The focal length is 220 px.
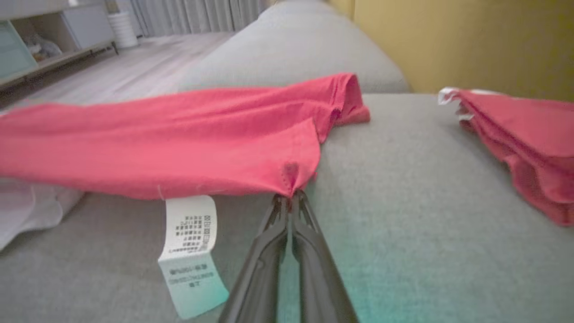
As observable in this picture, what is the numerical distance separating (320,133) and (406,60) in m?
0.542

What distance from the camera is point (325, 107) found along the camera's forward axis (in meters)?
0.211

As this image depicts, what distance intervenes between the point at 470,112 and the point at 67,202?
1.117ft

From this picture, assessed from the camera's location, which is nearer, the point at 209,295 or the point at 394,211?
the point at 209,295

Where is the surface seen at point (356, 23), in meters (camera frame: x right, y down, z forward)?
(0.366, -0.830, 1.150)

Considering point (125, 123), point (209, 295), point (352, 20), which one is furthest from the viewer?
point (352, 20)

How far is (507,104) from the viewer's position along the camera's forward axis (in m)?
0.185

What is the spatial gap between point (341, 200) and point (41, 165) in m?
0.213

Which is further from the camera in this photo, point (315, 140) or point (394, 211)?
point (315, 140)

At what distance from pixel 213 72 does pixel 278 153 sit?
43.9cm

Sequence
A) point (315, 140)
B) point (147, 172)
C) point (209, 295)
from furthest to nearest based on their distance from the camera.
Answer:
point (315, 140) > point (147, 172) > point (209, 295)

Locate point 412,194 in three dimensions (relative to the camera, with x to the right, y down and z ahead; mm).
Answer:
(91, 11, 158)

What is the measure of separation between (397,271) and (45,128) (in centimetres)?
30.6

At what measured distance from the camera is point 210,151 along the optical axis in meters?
0.173

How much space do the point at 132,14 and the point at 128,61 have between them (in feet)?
5.002

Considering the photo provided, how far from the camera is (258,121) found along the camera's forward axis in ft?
0.665

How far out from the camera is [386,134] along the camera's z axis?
217 mm

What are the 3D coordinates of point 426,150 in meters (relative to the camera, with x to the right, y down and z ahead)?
(0.126, -0.026, 0.197)

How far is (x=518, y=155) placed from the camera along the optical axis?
0.153 metres

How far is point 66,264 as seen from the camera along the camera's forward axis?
127mm

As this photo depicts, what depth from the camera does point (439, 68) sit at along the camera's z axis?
455 millimetres

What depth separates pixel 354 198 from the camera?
15.6 cm

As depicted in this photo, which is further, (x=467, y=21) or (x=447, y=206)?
(x=467, y=21)
